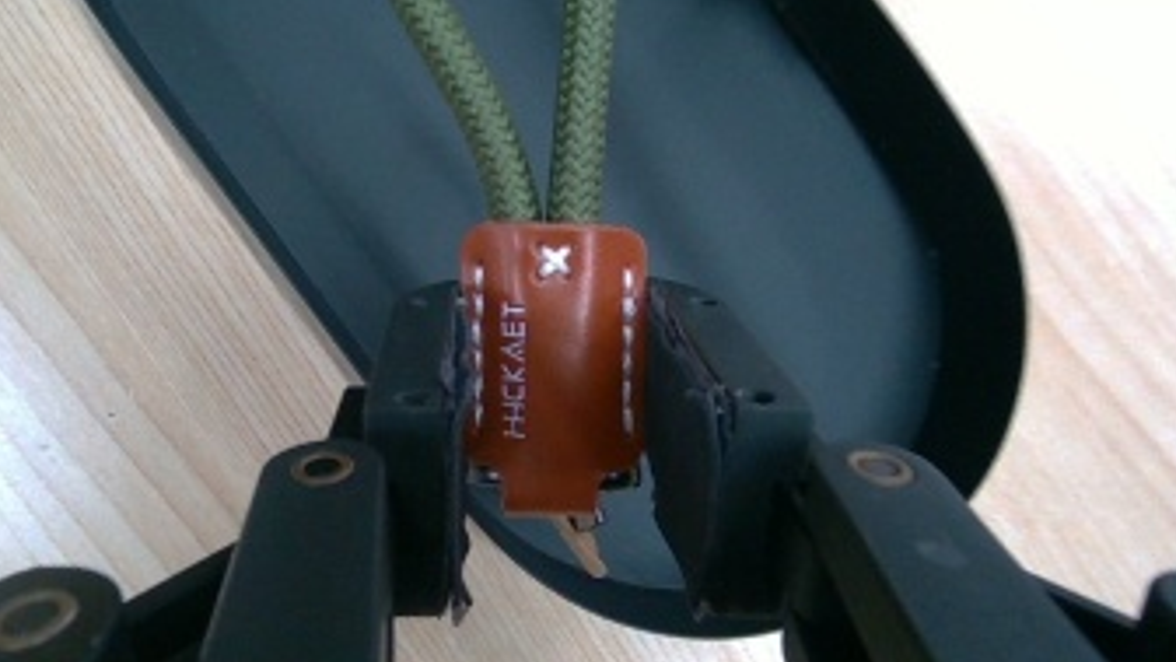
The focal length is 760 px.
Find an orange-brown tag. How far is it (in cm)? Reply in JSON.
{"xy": [547, 274], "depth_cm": 9.5}
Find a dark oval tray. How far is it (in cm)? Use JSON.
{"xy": [803, 187], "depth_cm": 21.2}
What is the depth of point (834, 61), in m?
0.21
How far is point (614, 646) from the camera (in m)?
0.20
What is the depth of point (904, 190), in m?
0.21
